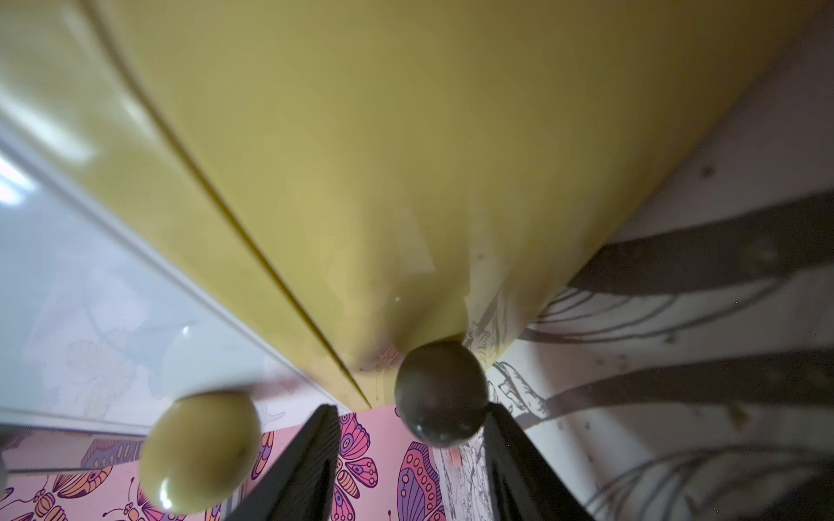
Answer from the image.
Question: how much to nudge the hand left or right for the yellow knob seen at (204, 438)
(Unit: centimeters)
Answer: left 5.4cm

